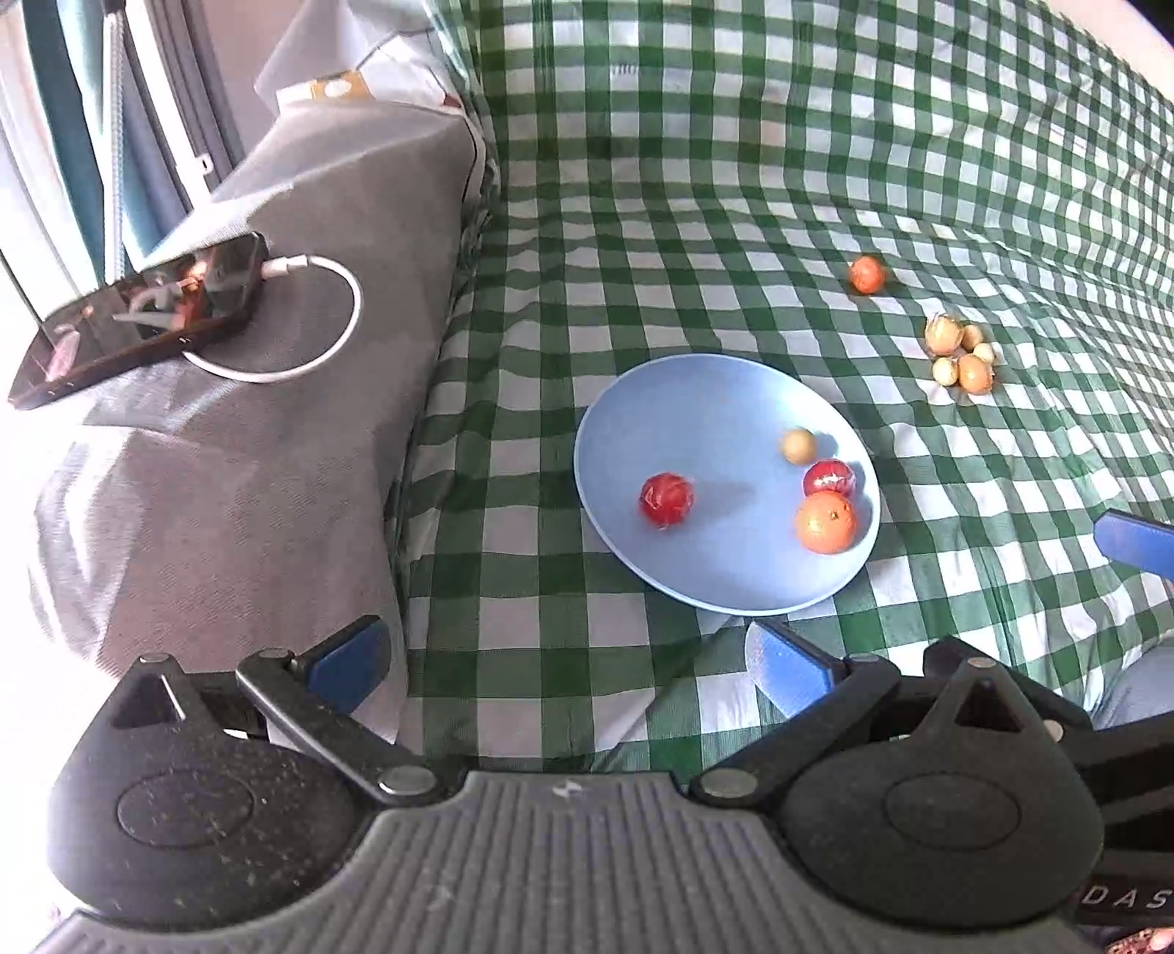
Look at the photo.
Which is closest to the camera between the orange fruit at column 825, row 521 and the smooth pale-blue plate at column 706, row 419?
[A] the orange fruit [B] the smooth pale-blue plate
A
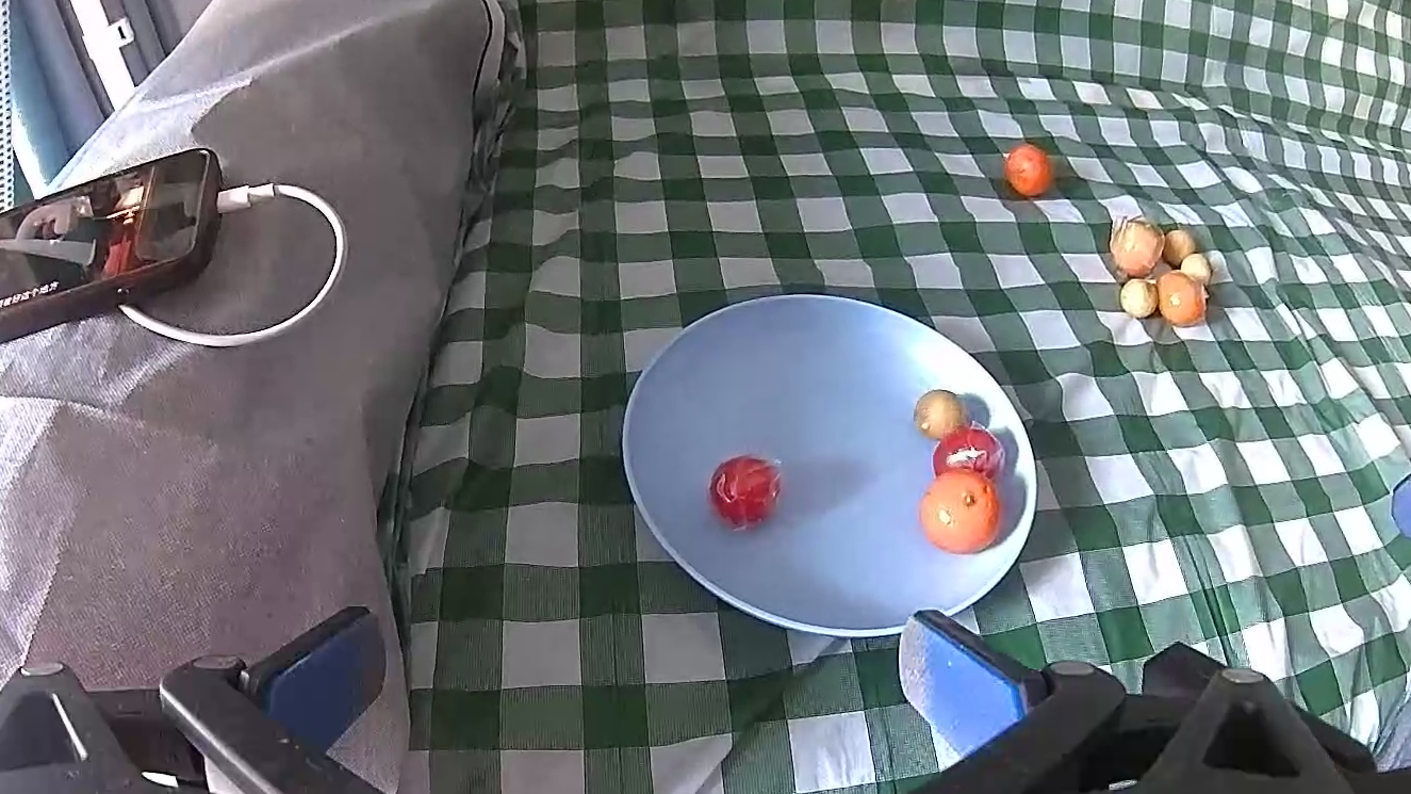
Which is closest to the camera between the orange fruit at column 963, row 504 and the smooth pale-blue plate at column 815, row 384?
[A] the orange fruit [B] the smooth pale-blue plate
A
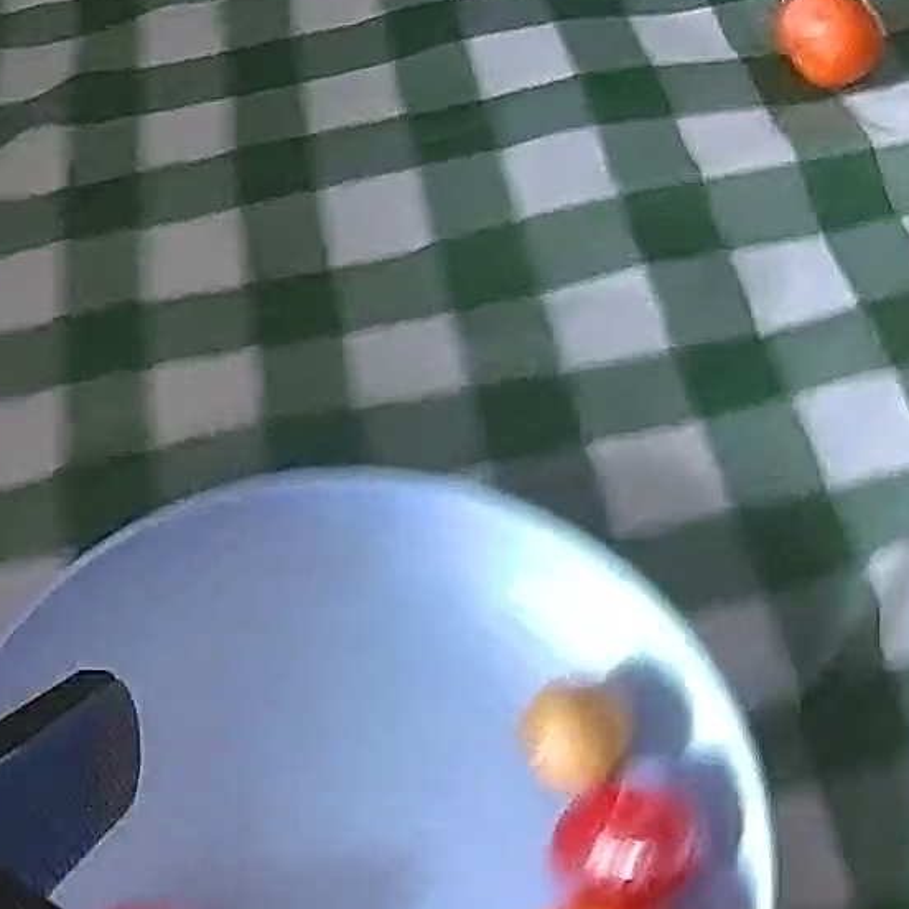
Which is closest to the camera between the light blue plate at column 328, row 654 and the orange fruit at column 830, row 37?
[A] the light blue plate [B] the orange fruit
A
